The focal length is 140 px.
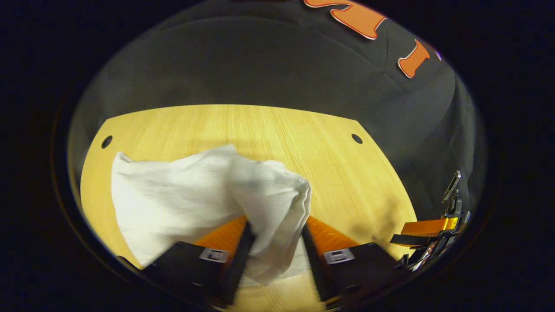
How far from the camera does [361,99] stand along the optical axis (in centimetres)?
36.8

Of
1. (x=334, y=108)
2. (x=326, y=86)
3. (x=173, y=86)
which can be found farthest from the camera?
(x=334, y=108)

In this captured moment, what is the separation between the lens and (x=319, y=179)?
289mm

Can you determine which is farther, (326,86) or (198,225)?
(326,86)

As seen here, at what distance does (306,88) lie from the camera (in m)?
0.336

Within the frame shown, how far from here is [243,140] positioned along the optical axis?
0.307 m

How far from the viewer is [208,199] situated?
154 millimetres

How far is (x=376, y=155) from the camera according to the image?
0.413m

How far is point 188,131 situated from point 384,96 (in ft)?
2.091

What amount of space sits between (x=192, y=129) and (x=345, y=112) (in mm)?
499

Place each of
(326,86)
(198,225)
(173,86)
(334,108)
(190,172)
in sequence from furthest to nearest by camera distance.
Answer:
(334,108) → (326,86) → (173,86) → (190,172) → (198,225)

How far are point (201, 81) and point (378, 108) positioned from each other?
1.936 ft

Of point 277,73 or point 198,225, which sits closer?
point 198,225

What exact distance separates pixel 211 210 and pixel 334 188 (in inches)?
9.73

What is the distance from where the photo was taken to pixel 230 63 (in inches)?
8.77

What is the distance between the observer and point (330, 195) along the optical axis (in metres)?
0.267

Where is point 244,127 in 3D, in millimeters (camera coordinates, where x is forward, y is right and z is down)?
(329, -79, -89)

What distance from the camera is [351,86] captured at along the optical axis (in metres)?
0.326

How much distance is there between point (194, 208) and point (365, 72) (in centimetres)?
52.4

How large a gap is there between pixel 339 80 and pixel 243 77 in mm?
270

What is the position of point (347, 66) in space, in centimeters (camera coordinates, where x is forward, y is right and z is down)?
(26.1, 19.7, -29.3)

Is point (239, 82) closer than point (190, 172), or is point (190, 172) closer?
point (190, 172)

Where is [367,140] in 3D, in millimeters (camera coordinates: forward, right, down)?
(458, 355, -85)
